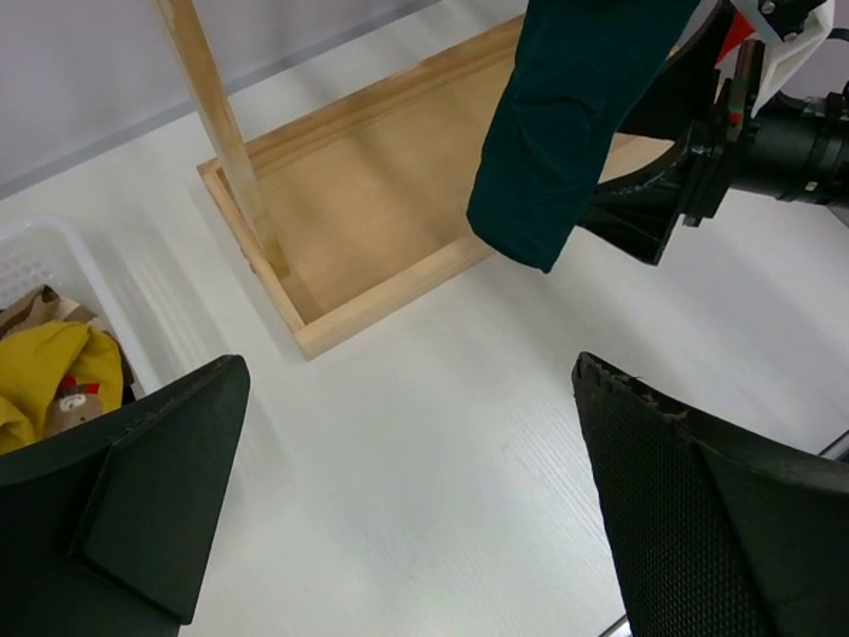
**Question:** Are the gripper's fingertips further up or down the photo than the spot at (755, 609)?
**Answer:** Up.

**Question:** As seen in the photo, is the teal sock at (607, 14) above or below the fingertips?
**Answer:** Above.

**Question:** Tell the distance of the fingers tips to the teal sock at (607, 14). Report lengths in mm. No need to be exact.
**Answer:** Approximately 215 millimetres.

